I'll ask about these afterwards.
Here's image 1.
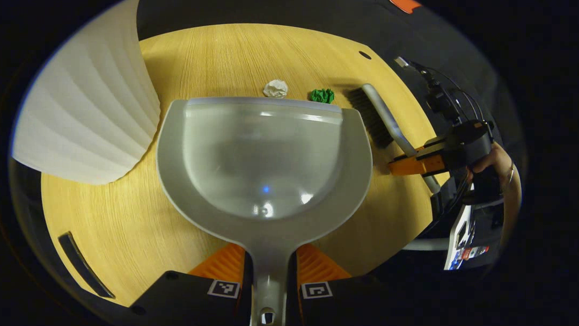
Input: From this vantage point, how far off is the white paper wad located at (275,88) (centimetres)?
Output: 26 centimetres
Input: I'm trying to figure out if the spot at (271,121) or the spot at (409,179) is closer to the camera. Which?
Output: the spot at (271,121)
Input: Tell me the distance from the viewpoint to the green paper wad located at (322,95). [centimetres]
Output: 30 centimetres
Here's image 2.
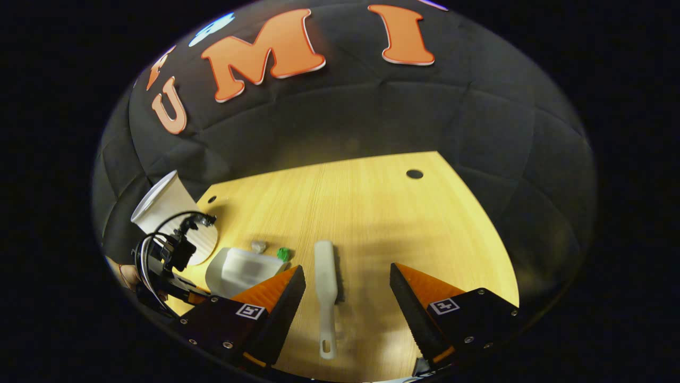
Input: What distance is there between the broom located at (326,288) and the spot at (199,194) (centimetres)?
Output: 81 centimetres
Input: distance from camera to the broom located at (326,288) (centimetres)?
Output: 22 centimetres
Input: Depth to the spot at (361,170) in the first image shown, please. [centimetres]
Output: 16 centimetres
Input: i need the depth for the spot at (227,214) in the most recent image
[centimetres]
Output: 46 centimetres
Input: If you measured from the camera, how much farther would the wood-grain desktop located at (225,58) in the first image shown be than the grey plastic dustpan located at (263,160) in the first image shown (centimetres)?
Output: 10 centimetres
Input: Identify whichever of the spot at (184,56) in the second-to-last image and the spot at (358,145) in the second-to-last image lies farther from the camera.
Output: the spot at (184,56) in the second-to-last image
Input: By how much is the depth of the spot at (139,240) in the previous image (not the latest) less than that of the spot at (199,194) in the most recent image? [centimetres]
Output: 49 centimetres
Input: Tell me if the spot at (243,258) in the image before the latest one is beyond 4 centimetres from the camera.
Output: yep
